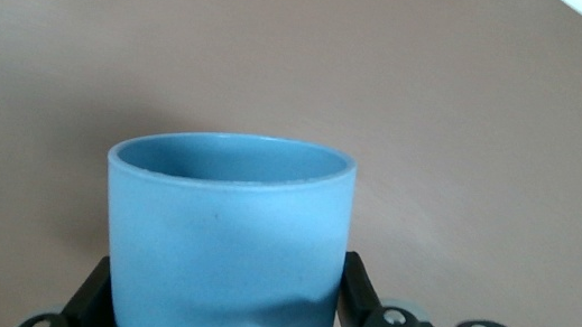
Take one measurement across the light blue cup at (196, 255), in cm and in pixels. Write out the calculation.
Physical size ~ 6.9 cm
Edges: (111, 255), (343, 255)
Size in the image = 343 - 111 = 232 px
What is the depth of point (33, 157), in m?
0.319
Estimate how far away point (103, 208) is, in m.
0.318
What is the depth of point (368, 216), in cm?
32.9
